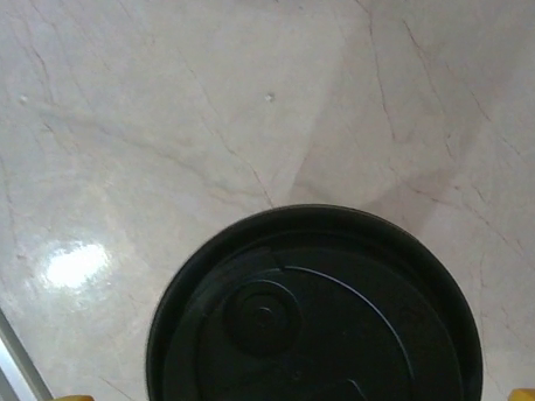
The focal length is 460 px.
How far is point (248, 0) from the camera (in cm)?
21.7
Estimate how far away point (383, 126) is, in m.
0.220
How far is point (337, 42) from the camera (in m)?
0.217
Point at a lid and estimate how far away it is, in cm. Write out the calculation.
Position in the image: (315, 378)
Endpoints: (147, 365), (480, 365)
Span in pixels = 480 - 147 = 333 px
True span ≈ 8.4 cm
Depth = focal length * true span / span in pixels = 460 * 8.4 / 333 = 11.6 cm
